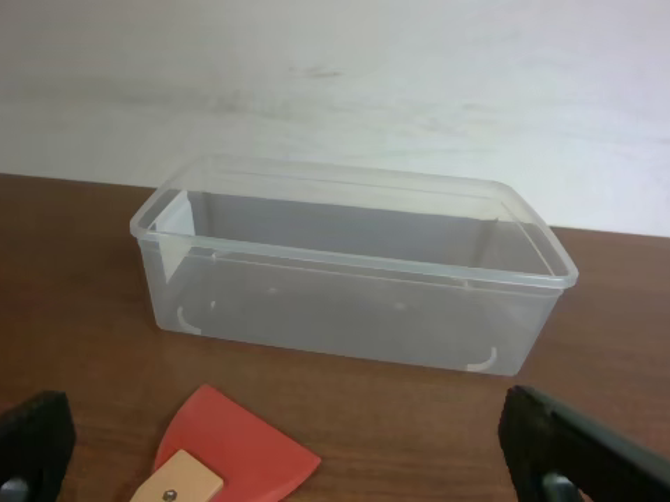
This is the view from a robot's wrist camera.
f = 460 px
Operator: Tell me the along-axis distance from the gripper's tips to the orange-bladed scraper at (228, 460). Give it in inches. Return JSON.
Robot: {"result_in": 4.5}
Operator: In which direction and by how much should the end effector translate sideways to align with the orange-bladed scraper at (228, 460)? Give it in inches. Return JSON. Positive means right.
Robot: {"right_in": -1.4}
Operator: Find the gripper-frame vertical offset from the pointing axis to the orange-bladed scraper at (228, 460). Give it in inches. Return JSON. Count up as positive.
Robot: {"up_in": -6.1}
